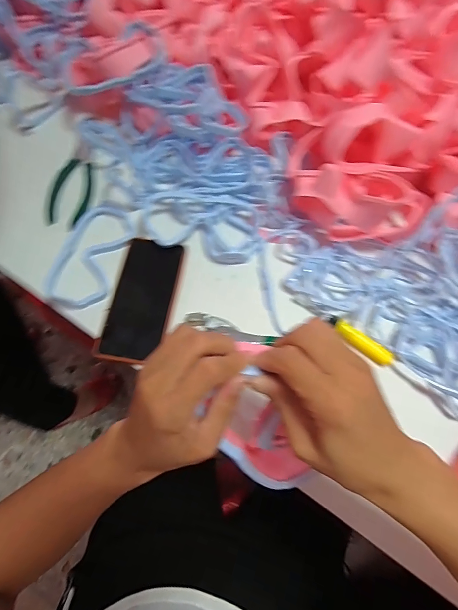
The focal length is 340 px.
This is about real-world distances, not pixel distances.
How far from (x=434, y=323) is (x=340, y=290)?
114mm

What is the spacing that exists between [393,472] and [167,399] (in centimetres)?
14.1

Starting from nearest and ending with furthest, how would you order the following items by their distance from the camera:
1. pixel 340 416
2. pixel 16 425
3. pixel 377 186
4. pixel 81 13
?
1. pixel 340 416
2. pixel 377 186
3. pixel 81 13
4. pixel 16 425

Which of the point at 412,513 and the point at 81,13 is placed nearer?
the point at 412,513

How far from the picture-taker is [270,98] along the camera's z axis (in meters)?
0.51

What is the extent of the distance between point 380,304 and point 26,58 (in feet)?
2.17

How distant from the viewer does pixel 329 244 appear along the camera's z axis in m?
0.45

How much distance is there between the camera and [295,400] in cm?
21.7

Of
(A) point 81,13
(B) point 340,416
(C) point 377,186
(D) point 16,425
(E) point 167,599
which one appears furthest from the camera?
(D) point 16,425

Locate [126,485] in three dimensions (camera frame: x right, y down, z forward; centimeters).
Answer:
(-7.9, 13.9, 26.3)

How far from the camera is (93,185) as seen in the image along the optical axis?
0.50 metres

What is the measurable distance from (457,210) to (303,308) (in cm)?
22.9

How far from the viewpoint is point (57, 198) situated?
1.597ft

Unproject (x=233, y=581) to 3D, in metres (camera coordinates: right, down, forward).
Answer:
(0.008, 0.457, 0.563)

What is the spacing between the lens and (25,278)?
55.4cm

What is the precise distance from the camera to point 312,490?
1.169 feet

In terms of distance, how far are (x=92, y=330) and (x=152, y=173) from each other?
0.794 ft

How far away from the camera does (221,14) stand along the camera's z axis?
0.52m

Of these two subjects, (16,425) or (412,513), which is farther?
(16,425)

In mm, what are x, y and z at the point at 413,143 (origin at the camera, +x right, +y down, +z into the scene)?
(227, -198, 419)

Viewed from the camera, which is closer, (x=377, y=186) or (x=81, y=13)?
(x=377, y=186)

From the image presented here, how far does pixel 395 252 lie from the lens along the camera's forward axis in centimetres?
44.8

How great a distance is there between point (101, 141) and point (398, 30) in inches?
17.98
